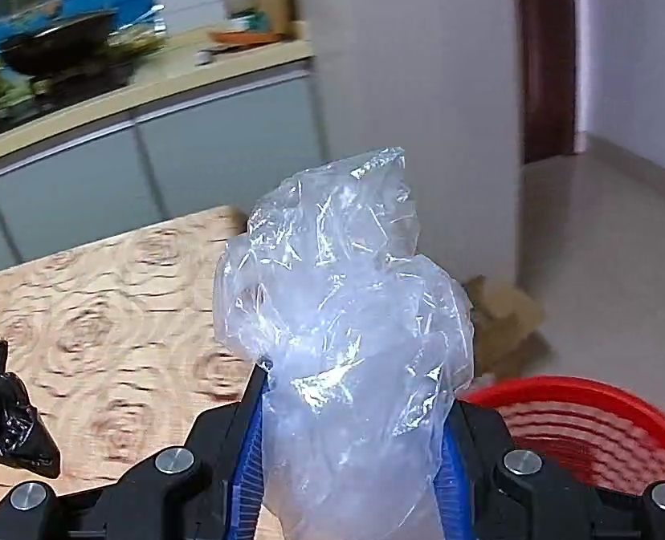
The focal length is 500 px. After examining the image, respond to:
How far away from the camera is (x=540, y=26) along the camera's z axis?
1718 mm

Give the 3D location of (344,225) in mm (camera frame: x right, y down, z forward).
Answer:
(3, -11, 126)

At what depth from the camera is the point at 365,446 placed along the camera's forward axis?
0.10 m

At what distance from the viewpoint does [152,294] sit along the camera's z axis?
1.489 ft

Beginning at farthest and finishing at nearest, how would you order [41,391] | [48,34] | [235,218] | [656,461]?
[48,34] → [235,218] → [41,391] → [656,461]

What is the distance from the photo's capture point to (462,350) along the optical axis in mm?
113

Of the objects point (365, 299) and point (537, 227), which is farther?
point (537, 227)

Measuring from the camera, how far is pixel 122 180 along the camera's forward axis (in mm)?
954

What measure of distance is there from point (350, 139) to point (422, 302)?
2.719ft

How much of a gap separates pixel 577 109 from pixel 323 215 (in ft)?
7.47

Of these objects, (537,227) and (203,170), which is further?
(537,227)

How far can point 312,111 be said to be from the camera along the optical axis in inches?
40.13

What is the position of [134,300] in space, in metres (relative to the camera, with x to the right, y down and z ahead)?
(-0.191, 0.030, 0.452)

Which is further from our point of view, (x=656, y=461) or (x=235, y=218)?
(x=235, y=218)

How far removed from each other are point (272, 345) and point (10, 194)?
1.02m

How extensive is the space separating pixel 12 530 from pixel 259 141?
101.5cm

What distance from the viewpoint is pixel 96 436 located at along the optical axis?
31.6cm

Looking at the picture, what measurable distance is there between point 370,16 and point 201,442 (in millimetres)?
745

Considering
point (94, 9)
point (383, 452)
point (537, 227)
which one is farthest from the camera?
point (537, 227)

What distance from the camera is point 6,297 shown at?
19.48 inches

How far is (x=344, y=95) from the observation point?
854 millimetres

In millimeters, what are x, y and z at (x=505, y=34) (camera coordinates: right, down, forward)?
(307, -420, 774)
